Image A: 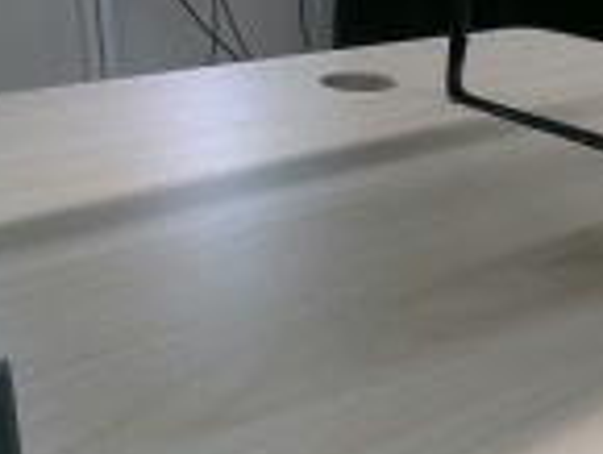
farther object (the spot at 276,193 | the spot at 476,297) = spot at 276,193
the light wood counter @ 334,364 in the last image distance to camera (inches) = 10.4
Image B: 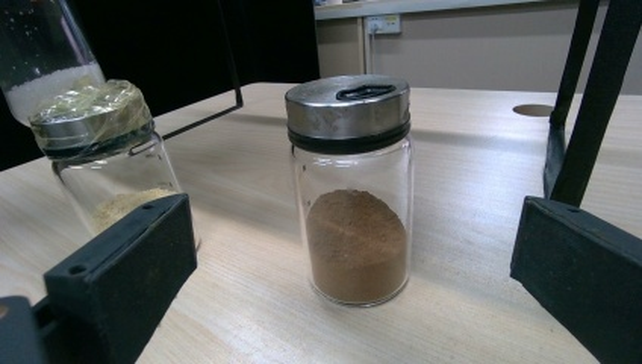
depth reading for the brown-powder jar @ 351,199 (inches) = 5.7
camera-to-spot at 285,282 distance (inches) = 7.7
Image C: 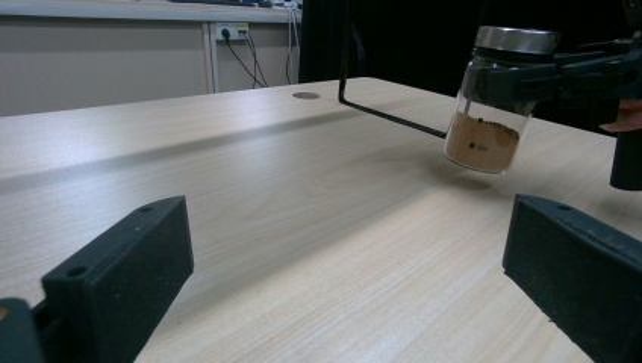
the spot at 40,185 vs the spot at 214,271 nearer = spot at 214,271
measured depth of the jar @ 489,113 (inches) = 10.0
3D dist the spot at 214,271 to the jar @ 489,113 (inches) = 9.0
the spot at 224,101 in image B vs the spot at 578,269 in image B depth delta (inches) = 21.7
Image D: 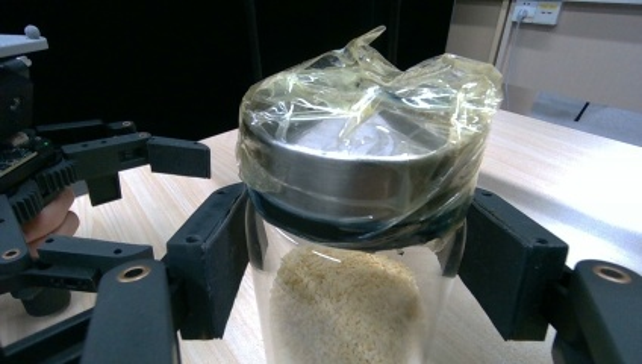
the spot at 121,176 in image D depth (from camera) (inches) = 14.0
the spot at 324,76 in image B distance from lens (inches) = 78.7
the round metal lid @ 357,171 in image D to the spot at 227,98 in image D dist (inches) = 50.7
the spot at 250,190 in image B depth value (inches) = 11.8
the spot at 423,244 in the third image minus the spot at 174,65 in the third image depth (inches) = -51.6
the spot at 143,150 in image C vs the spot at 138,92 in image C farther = spot at 138,92 in image C
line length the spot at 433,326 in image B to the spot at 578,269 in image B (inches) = 4.3
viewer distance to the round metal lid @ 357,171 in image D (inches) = 1.9
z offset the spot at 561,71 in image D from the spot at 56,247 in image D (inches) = 49.3
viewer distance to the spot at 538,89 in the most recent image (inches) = 58.0
